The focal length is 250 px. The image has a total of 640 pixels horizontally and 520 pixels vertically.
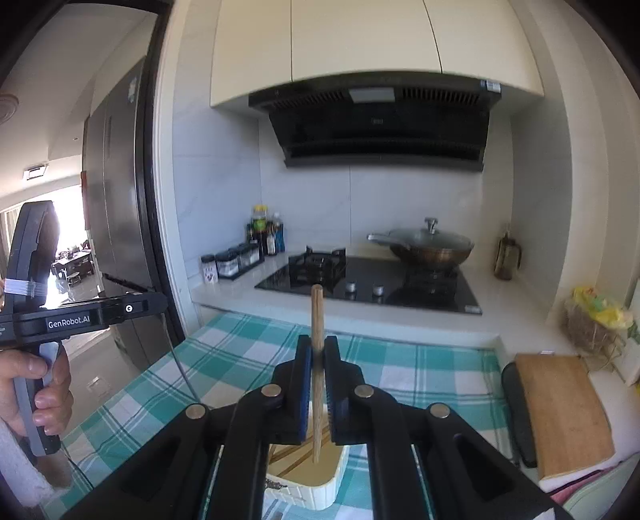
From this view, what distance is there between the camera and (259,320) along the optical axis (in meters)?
0.736

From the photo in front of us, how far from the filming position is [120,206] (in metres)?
0.802

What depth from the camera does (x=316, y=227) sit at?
119.6 centimetres

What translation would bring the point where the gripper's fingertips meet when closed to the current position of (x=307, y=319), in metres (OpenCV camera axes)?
(-0.026, 0.082, 0.557)

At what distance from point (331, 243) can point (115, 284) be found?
49.53 inches

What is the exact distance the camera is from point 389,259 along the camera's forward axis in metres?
1.067

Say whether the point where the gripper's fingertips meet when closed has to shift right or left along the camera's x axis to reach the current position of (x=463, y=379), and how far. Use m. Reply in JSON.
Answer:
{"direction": "right", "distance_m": 0.335}

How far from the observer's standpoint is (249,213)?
115.3 centimetres

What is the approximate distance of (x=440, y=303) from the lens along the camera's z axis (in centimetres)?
67.0

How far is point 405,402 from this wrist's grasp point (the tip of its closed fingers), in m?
0.406

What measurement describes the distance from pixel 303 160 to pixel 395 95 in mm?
498

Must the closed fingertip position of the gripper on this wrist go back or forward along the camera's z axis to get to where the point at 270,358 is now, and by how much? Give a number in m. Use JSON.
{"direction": "forward", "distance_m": 0.448}

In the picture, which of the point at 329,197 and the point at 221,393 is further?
the point at 329,197

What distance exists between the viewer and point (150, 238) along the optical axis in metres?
0.736

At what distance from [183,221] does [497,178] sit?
1.297 meters

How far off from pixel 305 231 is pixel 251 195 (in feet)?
1.090

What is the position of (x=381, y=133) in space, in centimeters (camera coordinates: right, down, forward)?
(25.3, -55.0, 80.8)

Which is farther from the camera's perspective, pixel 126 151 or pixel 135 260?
pixel 135 260

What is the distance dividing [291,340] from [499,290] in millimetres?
754

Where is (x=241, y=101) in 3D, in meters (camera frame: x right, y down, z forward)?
(-0.300, -0.704, 0.770)

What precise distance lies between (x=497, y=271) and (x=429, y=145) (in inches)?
23.25

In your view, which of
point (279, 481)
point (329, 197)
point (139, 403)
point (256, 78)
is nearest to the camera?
point (279, 481)

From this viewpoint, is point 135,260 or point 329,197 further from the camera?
point 329,197

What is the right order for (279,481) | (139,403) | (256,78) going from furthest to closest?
1. (256,78)
2. (139,403)
3. (279,481)

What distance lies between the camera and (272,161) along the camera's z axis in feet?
3.770

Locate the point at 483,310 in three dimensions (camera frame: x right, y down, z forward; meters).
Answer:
(0.502, 0.102, 0.609)

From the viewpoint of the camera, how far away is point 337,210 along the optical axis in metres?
1.132
